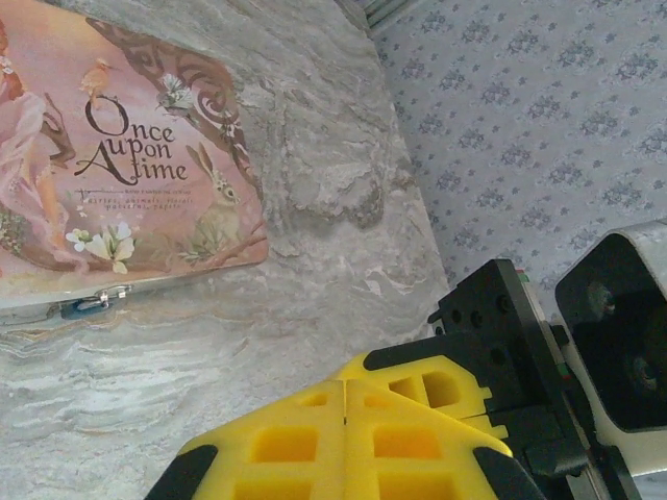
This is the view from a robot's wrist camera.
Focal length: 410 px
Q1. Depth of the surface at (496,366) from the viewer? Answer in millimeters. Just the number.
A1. 136

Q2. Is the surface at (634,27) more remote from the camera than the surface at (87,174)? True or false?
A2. True

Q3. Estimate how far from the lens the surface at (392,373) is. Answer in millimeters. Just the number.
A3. 127

